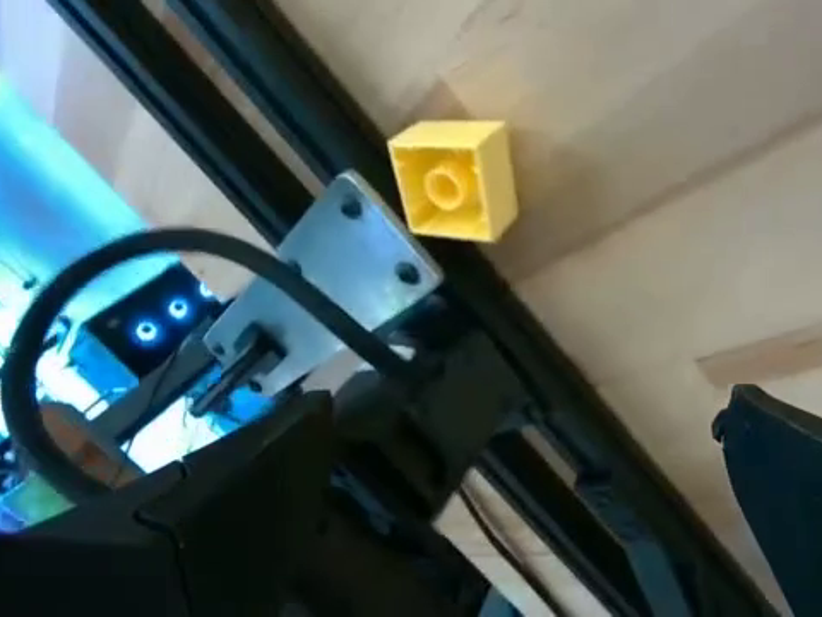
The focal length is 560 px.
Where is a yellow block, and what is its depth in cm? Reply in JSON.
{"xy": [454, 177], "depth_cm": 16.6}
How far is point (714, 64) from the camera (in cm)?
13.5
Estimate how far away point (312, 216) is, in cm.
20.4
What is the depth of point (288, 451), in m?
0.086
